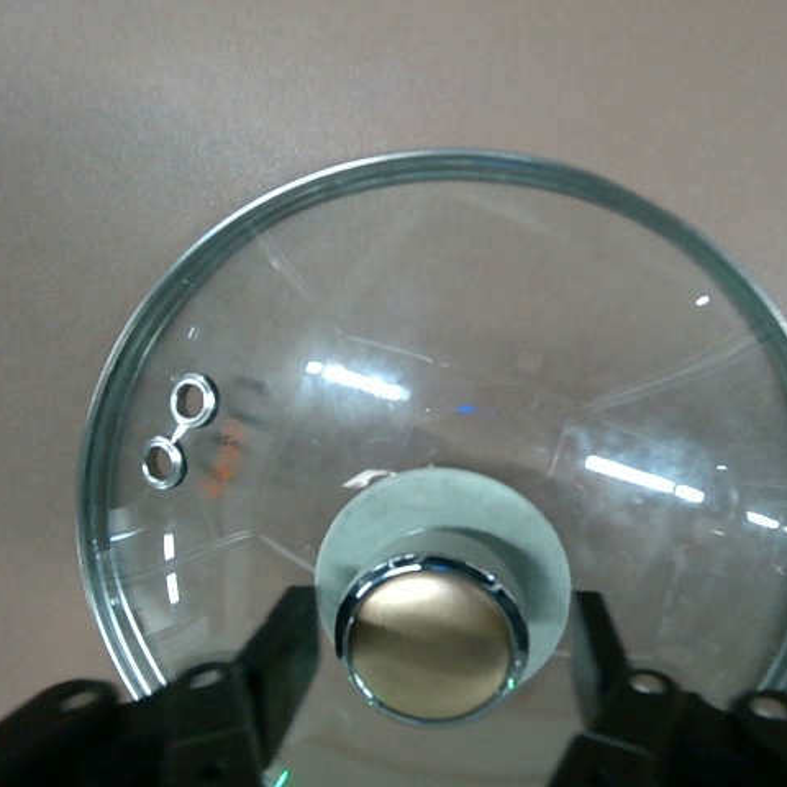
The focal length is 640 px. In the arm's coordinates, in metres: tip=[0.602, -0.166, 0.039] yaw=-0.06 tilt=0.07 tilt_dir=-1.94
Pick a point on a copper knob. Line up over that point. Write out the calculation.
Copper knob: at (432, 640)
Where the gripper would land: (444, 640)
Offset right in the picture ~ -0.001 m
Offset up in the picture ~ 0.014 m
Picture right, in the arm's axes = (cos(yaw), sin(yaw)) = (cos(-0.06), sin(-0.06)) = (0.998, -0.060)
Picture up, in the arm's axes = (-sin(yaw), cos(yaw)) = (0.060, 0.998)
Move = offset right * picture right + offset up * picture up = -0.001 * (0.998, -0.060) + 0.014 * (0.060, 0.998) = (0.000, 0.014) m
Target = tip + move = (0.602, -0.166) + (0.000, 0.014) = (0.602, -0.152) m
Length of the move = sqrt(0.000**2 + 0.014**2) = 0.014 m
Lined up before the move (within 0.02 m)? 0.014 < 0.02, so yes
